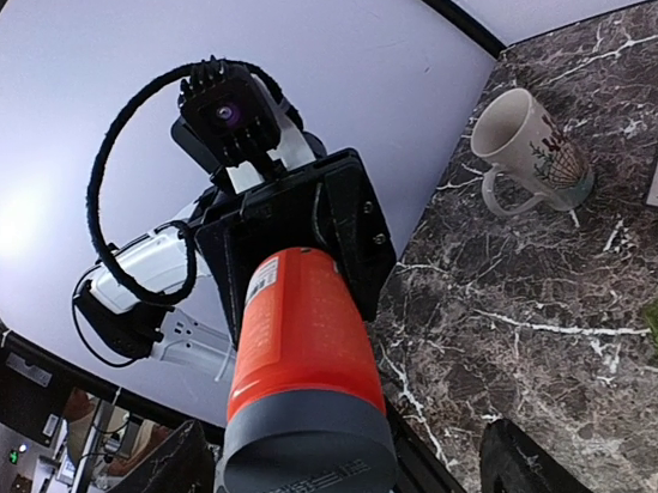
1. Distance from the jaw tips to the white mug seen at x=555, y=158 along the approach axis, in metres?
Looks like 0.33 m.
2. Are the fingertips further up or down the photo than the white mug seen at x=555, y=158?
The fingertips are further down in the photo.
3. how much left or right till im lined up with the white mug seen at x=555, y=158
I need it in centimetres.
Just about 22 cm to the right.
